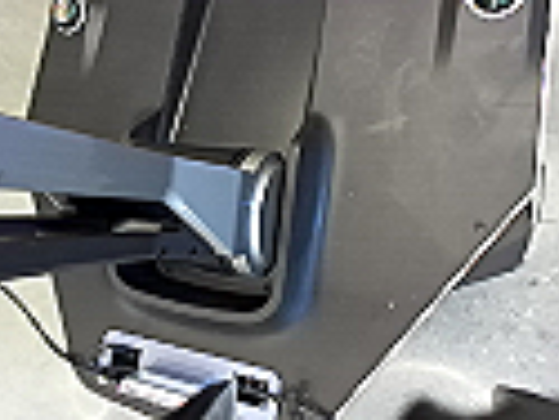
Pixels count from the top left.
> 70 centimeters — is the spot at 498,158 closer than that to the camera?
yes
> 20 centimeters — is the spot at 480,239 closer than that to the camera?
no
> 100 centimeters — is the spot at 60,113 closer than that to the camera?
yes
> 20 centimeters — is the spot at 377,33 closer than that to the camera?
no
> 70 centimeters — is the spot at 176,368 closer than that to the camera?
yes
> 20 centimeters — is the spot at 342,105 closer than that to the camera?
no
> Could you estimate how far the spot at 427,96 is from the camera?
39.1 centimeters
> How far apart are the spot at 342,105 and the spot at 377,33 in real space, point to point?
8.5 centimeters
